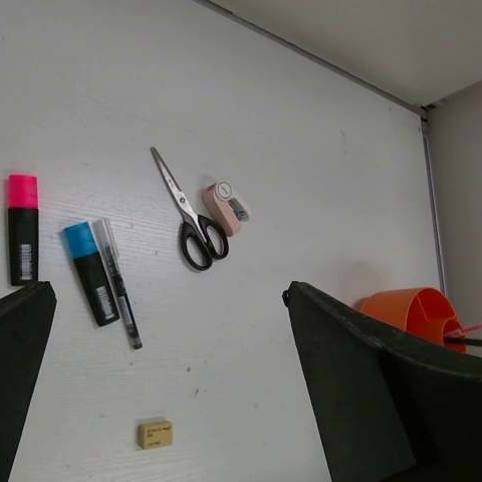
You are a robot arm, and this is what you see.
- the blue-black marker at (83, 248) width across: 0.025 meters.
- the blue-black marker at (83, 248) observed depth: 0.385 meters.
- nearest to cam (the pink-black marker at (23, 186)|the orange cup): The pink-black marker.
